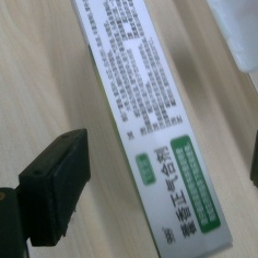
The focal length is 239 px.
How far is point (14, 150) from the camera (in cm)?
17.2
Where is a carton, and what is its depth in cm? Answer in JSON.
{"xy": [152, 127], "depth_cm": 8.6}
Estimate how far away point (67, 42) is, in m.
0.189
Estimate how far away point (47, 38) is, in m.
0.187
